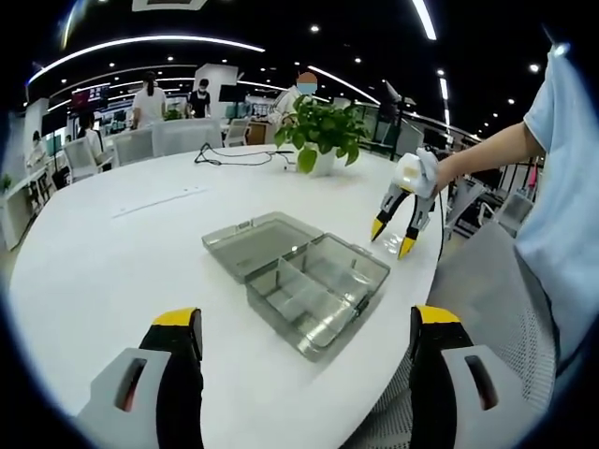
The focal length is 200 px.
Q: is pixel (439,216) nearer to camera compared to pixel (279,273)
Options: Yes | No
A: No
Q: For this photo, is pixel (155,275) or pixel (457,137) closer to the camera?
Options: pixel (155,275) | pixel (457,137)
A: pixel (155,275)
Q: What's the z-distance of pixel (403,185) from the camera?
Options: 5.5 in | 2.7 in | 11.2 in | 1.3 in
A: 11.2 in
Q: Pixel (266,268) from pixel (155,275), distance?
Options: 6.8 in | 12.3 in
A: 6.8 in
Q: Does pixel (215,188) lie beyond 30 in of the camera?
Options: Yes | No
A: No
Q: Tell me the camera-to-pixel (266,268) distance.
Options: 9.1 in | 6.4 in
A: 9.1 in
